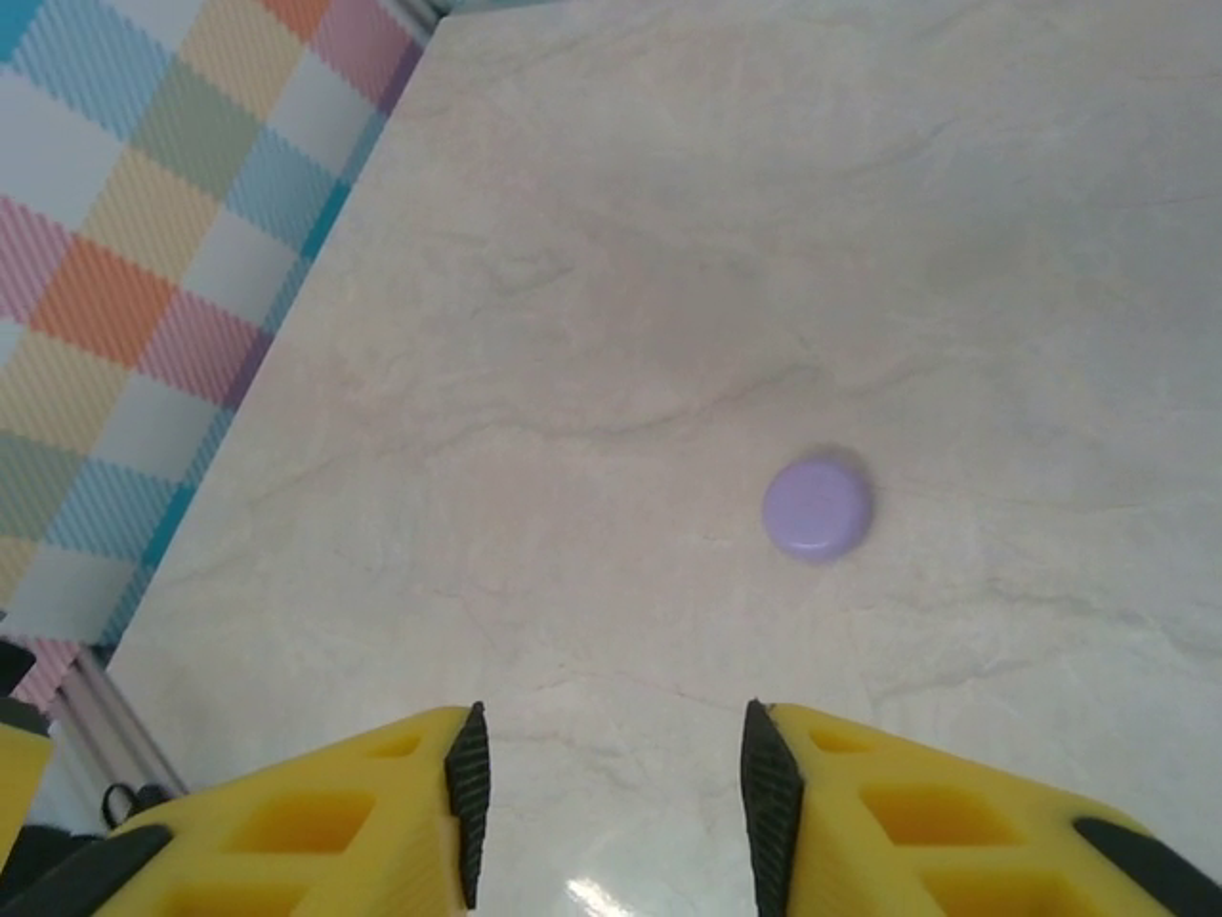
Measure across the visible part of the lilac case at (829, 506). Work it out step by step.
Physical size ≈ 5.1 cm
Edge pixels: (762, 506), (873, 506)
Size in pixels = 873 − 762 = 111 px
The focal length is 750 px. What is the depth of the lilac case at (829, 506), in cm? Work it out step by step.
Distance from the camera = focal length × physical size / size in pixels = 750 × 5.1 / 111 = 34.5 cm
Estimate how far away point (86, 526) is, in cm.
69.1
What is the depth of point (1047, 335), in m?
0.337
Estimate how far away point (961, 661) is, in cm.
31.3
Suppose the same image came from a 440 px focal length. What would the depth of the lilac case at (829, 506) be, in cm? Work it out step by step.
Distance from the camera = focal length × physical size / size in pixels = 440 × 5.1 / 111 = 20.2 cm
